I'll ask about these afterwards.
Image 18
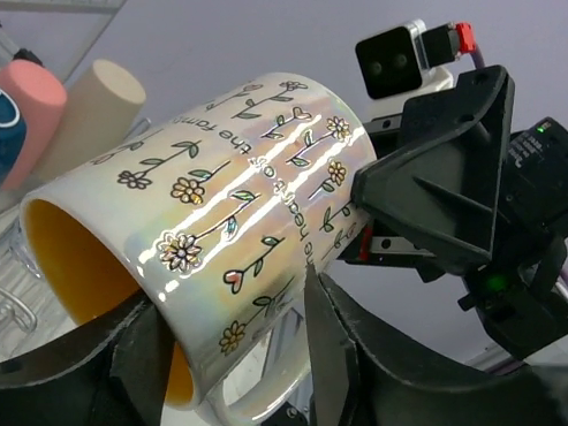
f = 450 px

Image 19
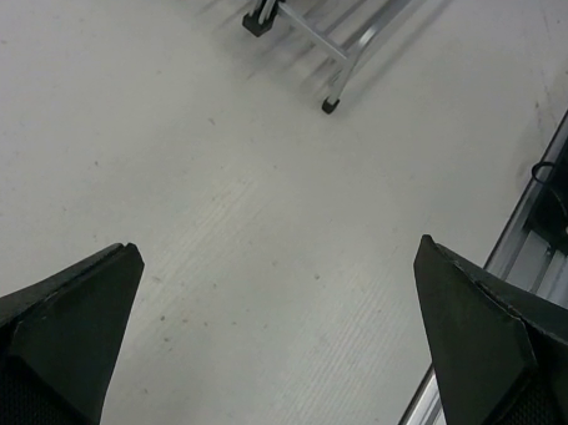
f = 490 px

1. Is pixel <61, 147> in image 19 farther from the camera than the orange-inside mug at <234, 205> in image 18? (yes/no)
Yes.
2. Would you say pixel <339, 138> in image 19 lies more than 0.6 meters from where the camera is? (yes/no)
No.
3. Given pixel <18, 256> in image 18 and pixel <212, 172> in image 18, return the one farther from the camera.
Pixel <18, 256> in image 18.
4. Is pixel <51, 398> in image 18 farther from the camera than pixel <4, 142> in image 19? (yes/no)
No.
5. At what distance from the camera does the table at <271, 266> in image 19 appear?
0.393 meters.
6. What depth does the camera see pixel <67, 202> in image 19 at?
0.375 meters.
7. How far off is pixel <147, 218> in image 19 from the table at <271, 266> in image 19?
0.104 meters.
